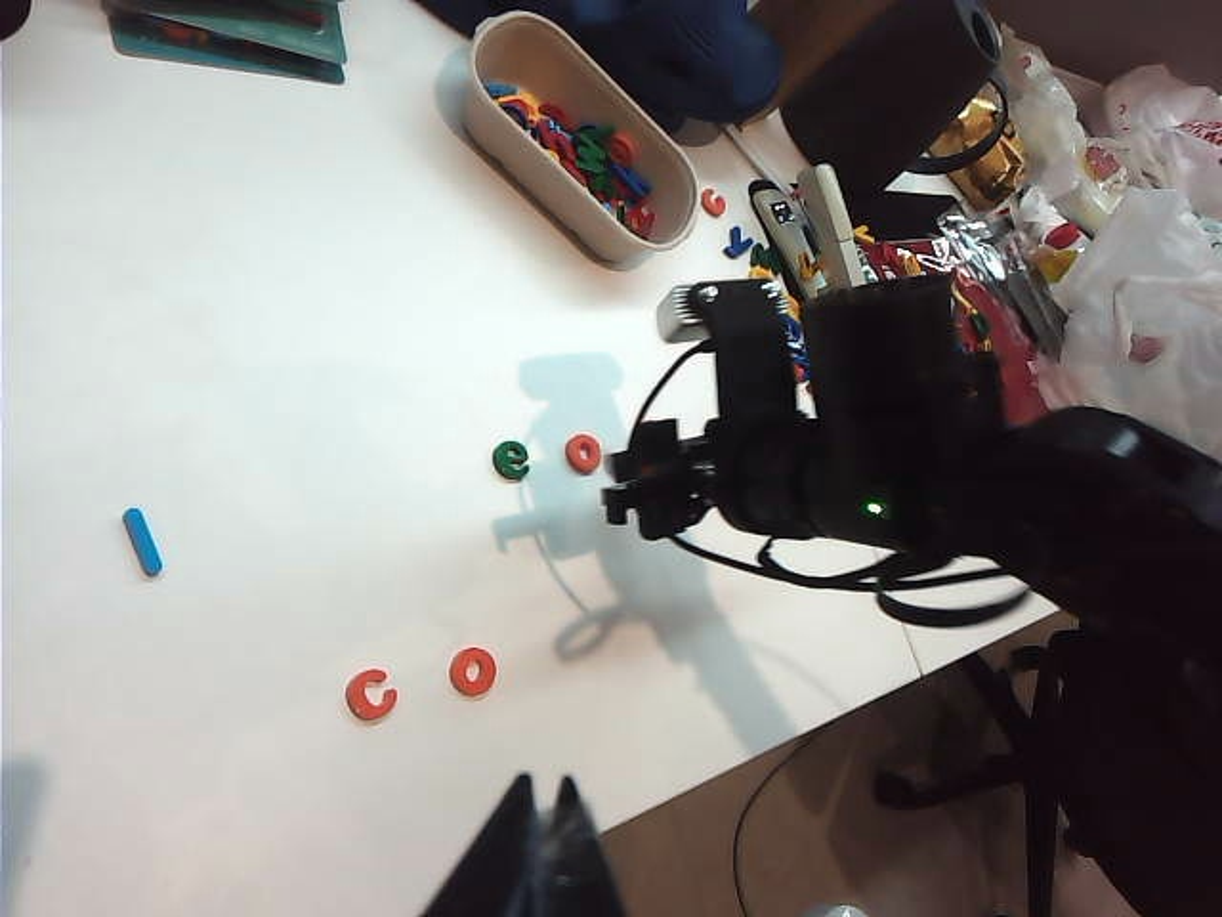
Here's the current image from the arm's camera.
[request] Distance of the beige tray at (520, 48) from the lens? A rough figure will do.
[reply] 0.62m
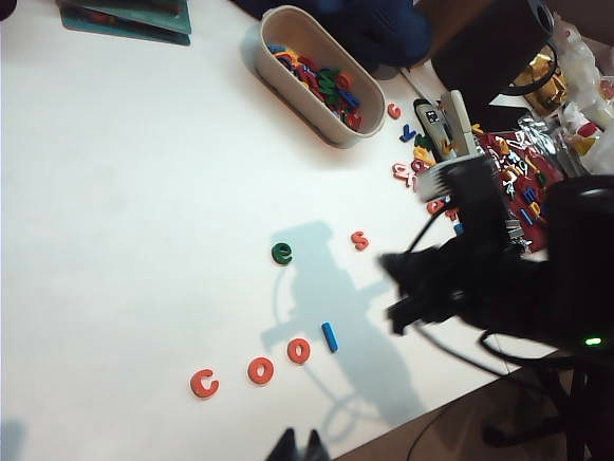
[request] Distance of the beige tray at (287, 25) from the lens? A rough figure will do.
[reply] 0.62m
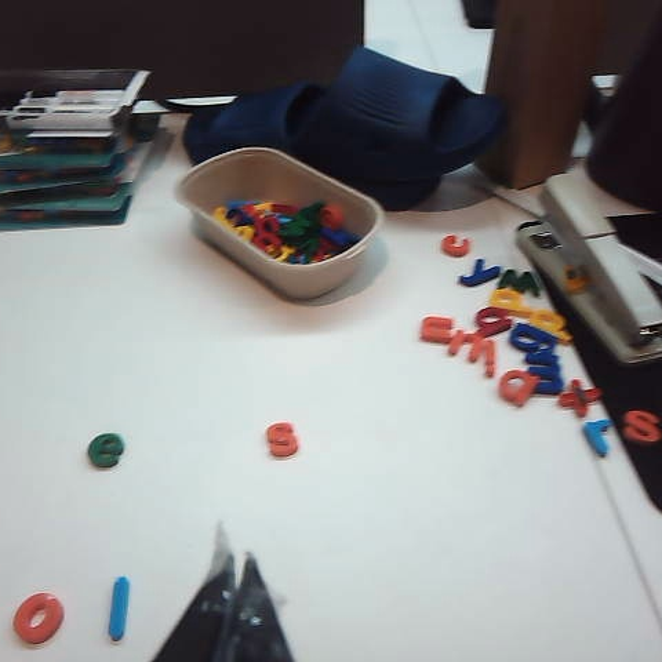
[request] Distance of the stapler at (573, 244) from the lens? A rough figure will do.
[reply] 0.48m
